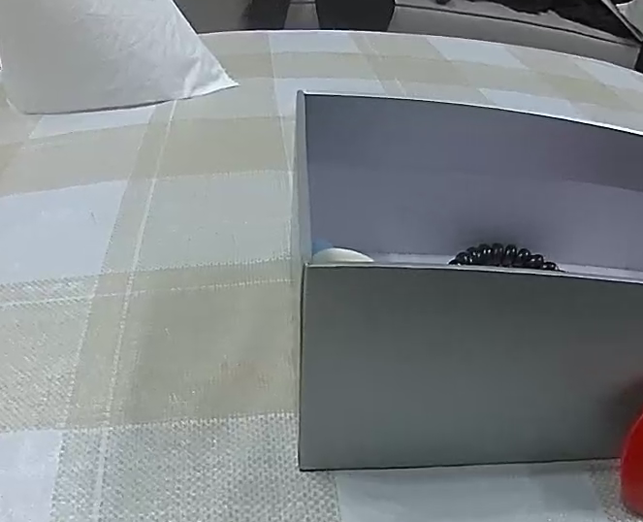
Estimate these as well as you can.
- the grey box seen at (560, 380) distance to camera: 129 millimetres.
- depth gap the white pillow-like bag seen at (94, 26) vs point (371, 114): 139 millimetres.
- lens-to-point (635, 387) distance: 131 millimetres.
